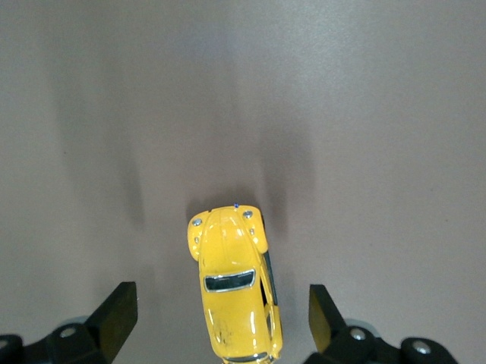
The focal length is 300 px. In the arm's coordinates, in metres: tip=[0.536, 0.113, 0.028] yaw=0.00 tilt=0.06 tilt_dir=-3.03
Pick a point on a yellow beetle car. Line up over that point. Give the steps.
Yellow beetle car: pixel (230, 273)
Going straight down, the gripper lands at: (225, 289)
Offset right in the picture ~ 0.003 m
Offset up in the picture ~ 0.009 m
Picture right, in the arm's axes = (cos(yaw), sin(yaw)) = (cos(0.00), sin(0.00)) = (1.000, 0.000)
Picture up, in the arm's axes = (-sin(yaw), cos(yaw)) = (0.000, 1.000)
Move = offset right * picture right + offset up * picture up = 0.003 * (1.000, 0.000) + 0.009 * (0.000, 1.000) = (0.003, 0.009) m
New position = tip + move = (0.536, 0.113) + (0.003, 0.009) = (0.539, 0.122) m
Length of the move = sqrt(0.003**2 + 0.009**2) = 0.009 m
Lined up before the move (within 0.02 m)? 0.009 < 0.02, so yes
